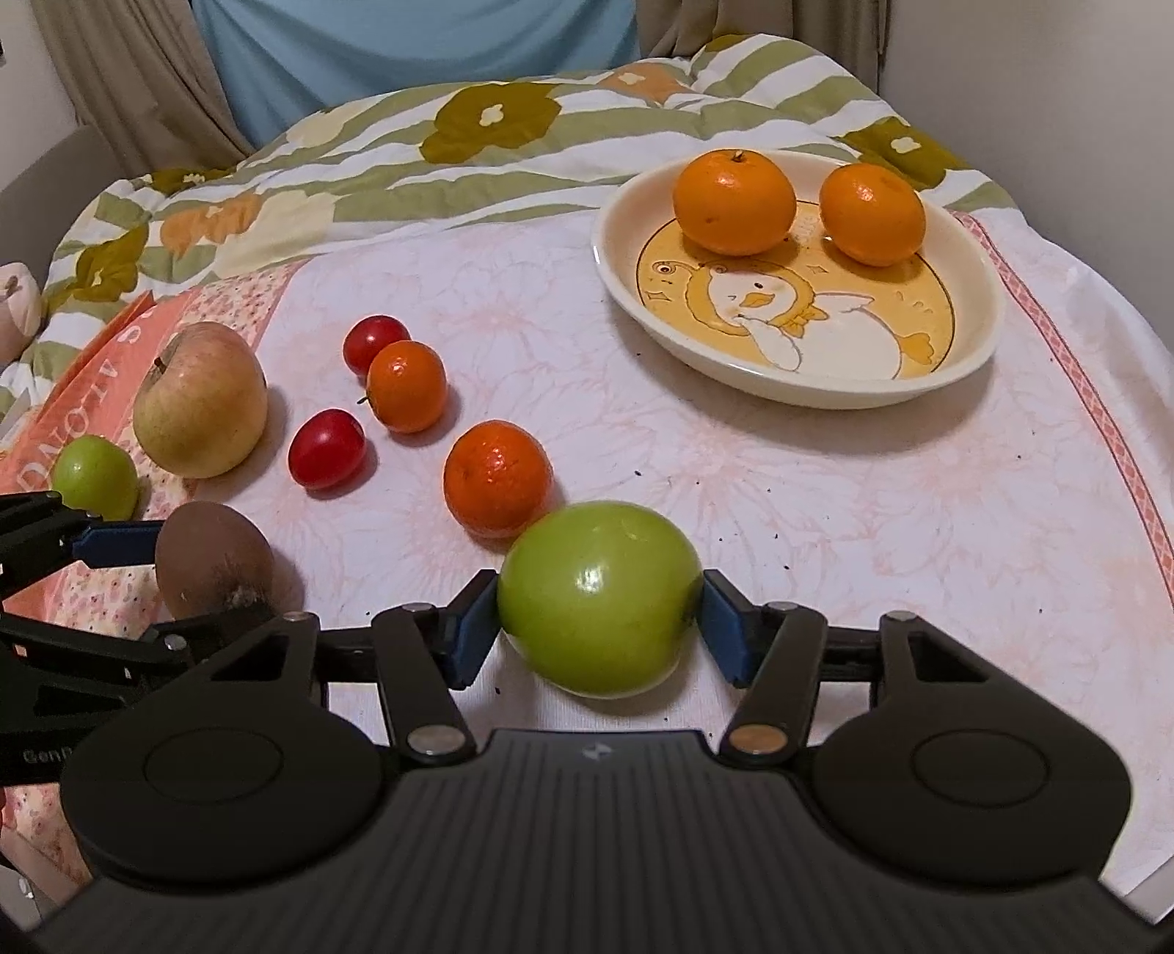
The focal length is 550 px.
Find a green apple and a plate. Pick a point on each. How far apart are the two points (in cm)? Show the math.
Green apple: pixel (599, 596), depth ≈ 11.4 cm
Plate: pixel (976, 353), depth ≈ 17.1 cm
Difference across the image ≈ 16.2 cm
Depth difference = 17.1 - 11.4 = 5.7 cm
Total distance = √(difference across the image² + depth difference²) = √(16.2² + 5.7²) = 17.2 cm
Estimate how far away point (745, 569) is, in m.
0.172
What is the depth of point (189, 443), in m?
0.186
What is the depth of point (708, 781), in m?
0.050
